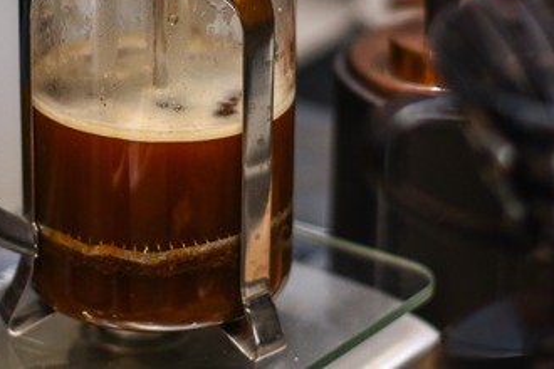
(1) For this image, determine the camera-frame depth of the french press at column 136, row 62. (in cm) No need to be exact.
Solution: About 79 cm
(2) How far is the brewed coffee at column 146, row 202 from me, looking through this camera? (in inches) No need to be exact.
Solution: About 31 in
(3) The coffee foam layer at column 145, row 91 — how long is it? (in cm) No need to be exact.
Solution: About 9 cm
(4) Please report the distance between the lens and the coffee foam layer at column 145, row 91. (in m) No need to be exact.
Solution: About 0.79 m
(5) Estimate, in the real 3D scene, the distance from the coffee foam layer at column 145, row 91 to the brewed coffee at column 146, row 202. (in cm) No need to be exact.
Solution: About 4 cm
